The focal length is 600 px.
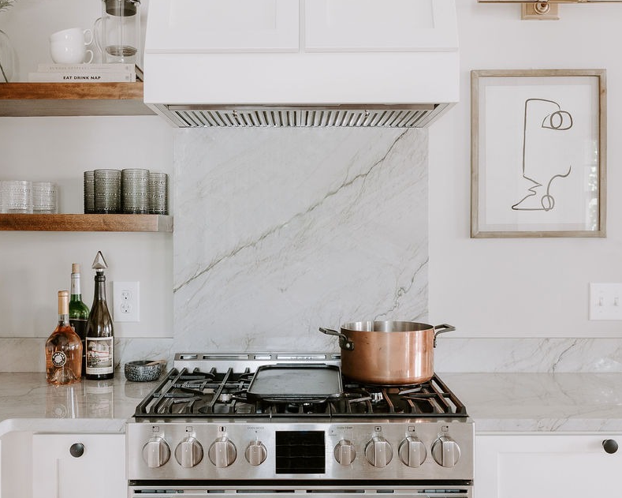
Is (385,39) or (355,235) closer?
(385,39)

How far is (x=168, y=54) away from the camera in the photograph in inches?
62.0

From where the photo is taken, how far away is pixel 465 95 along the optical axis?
2.01 m

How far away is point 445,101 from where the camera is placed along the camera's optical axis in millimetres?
1582

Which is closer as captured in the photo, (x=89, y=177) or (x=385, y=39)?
(x=385, y=39)

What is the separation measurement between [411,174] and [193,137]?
74cm

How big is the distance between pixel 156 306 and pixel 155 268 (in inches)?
5.1

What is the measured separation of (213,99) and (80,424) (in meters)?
0.88

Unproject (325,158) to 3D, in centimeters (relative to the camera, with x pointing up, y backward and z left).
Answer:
(30, -198, -5)

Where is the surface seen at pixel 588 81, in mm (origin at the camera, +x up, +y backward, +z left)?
(560, -1982, -928)

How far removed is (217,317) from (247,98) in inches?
30.0

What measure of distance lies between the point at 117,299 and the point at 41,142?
0.59 m

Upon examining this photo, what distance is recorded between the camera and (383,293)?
6.55 ft

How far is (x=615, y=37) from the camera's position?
1.98m

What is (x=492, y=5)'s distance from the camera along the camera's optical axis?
1989mm

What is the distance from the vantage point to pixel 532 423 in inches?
58.2

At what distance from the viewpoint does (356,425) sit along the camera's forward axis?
1433 mm

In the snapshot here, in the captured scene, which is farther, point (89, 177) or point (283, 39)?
point (89, 177)

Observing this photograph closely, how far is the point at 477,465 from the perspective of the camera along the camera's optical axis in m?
1.47

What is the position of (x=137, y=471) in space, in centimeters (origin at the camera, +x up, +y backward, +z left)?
(-53, -143, 41)

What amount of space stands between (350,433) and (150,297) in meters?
0.93
